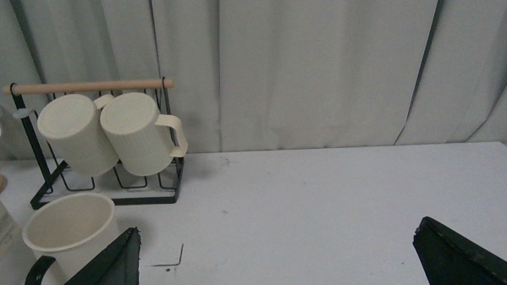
Is the cup at 133,123 left or right of the gripper, and by how much in mm? Roughly is fine.
140 to the left
Is the cup at 133,123 beyond where the jaws end up after a 450 mm advance along their pointing direction? Yes or no?
no
